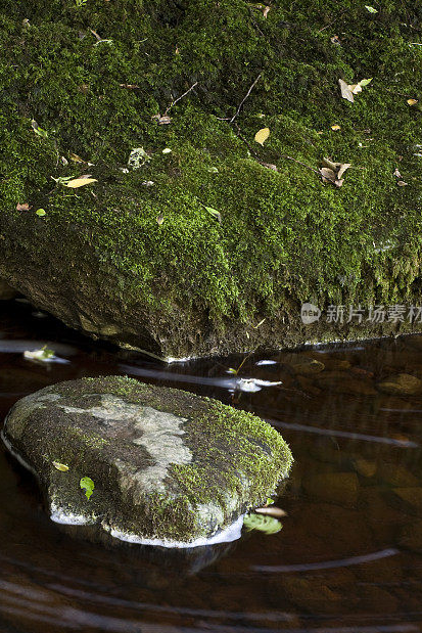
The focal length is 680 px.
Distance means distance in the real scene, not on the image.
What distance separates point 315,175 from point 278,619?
323 cm

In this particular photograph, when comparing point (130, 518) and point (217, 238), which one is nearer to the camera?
point (130, 518)

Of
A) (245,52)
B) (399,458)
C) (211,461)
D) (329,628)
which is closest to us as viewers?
(329,628)

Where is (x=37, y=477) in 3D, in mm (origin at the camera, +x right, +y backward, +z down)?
(-789, -3082, 728)

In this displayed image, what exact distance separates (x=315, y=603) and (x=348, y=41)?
4.77m

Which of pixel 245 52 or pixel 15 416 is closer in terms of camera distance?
pixel 15 416

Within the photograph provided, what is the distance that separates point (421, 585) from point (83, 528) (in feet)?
4.47

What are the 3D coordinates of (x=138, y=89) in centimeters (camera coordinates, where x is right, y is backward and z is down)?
(-53, -497, -166)

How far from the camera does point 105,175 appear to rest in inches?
174

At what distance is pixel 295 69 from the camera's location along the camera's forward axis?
5.42 meters

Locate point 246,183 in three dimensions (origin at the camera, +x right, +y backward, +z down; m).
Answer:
(0.24, -4.64, -0.90)

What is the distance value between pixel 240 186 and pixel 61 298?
55.4 inches

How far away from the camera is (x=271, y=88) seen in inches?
209

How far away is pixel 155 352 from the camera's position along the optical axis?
4.53 meters

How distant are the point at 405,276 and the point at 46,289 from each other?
2.52 meters

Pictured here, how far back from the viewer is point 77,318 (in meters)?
4.52

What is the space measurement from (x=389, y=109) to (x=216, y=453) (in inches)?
143

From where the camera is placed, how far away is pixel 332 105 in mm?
5411

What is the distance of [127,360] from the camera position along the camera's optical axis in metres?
4.51

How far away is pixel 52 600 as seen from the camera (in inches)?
94.8

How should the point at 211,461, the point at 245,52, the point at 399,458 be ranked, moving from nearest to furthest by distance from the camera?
1. the point at 211,461
2. the point at 399,458
3. the point at 245,52

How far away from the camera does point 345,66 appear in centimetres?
563
